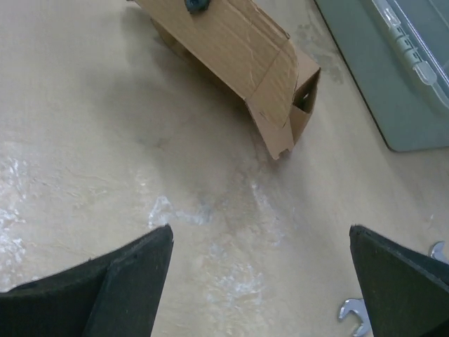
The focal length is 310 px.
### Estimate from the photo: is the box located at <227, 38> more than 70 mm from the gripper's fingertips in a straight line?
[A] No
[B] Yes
[B]

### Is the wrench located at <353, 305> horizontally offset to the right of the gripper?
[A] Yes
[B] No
[A]

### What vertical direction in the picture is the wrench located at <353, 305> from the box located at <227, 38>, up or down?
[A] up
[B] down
[B]

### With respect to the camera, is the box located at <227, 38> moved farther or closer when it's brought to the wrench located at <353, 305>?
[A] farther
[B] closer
[A]

